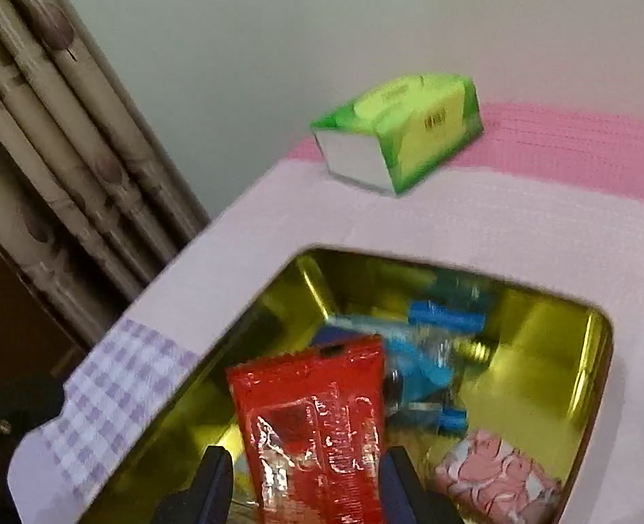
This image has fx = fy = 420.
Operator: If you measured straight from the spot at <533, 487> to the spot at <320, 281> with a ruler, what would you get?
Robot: about 16.7 cm
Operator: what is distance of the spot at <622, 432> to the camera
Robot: about 14.5 cm
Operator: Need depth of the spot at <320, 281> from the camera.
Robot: about 25.5 cm
